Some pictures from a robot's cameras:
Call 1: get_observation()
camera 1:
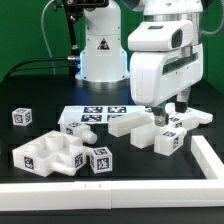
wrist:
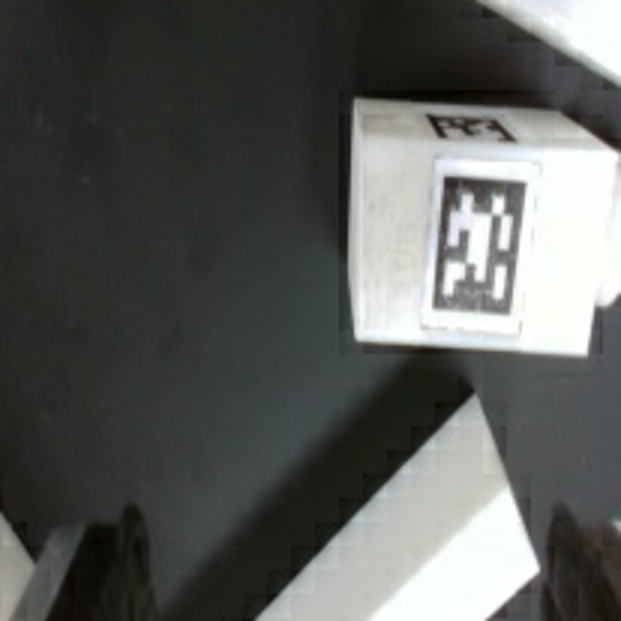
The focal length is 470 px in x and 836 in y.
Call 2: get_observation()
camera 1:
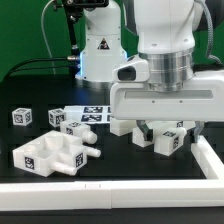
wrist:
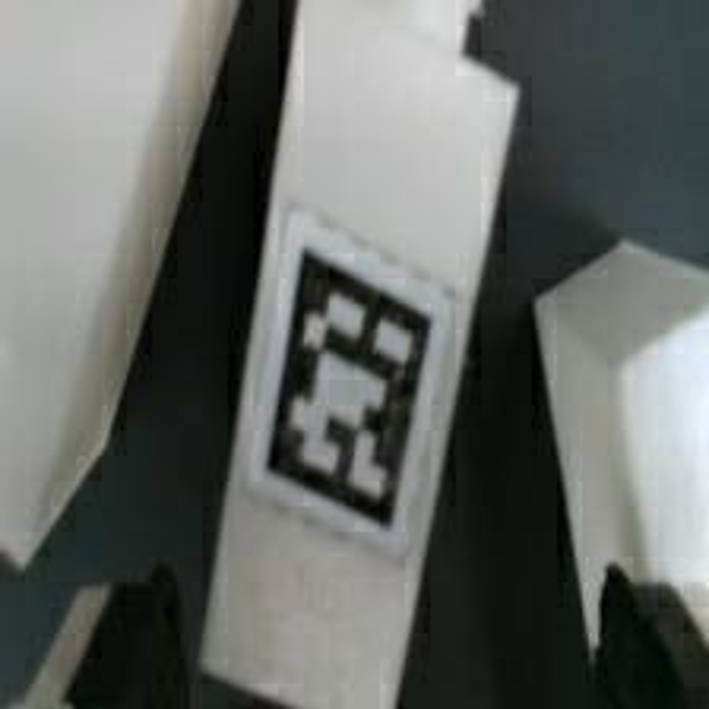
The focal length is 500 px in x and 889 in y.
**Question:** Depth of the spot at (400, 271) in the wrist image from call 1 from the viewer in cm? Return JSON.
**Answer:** {"answer_cm": 11.8}

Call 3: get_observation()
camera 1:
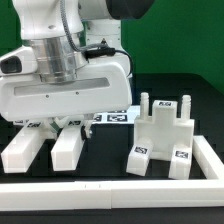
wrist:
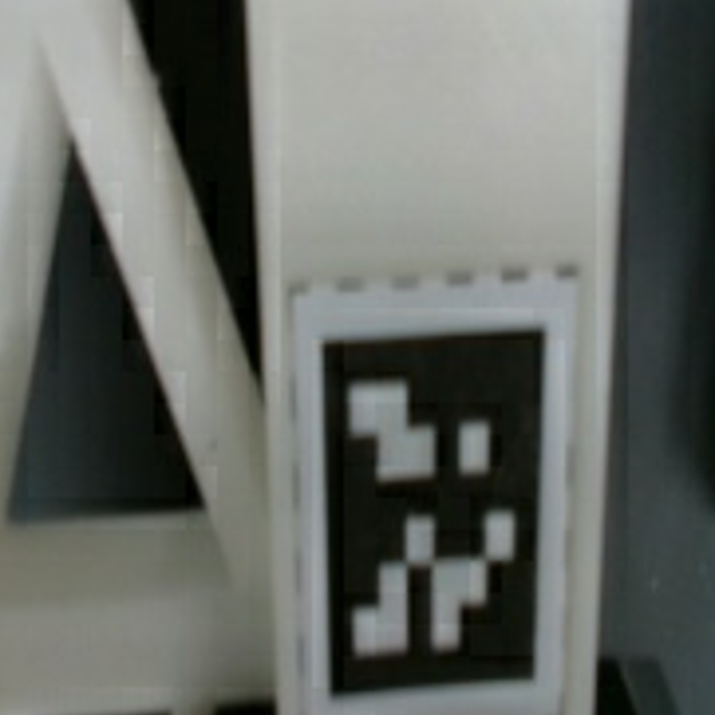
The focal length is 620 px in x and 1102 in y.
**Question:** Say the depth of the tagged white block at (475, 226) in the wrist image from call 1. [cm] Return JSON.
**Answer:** {"answer_cm": 11.6}

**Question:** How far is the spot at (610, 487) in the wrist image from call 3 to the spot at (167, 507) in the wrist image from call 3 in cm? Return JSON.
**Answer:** {"answer_cm": 9.6}

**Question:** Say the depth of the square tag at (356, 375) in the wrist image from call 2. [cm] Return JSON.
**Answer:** {"answer_cm": 7.3}

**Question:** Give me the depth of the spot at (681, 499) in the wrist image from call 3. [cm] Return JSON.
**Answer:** {"answer_cm": 13.9}

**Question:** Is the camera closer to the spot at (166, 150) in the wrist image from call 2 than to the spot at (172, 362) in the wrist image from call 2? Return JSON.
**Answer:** {"answer": true}

